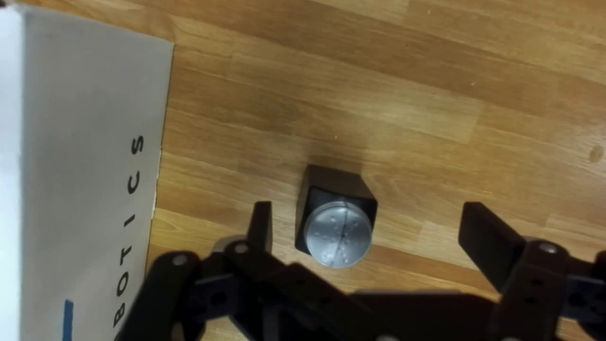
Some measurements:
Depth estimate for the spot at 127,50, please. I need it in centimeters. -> about 14.9 centimeters
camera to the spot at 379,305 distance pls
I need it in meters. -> about 0.090 meters
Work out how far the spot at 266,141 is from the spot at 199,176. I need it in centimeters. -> about 4.9 centimeters
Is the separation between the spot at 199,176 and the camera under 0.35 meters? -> yes
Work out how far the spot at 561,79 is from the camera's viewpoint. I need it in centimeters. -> about 20.4 centimeters
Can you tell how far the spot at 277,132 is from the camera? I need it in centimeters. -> about 21.3 centimeters
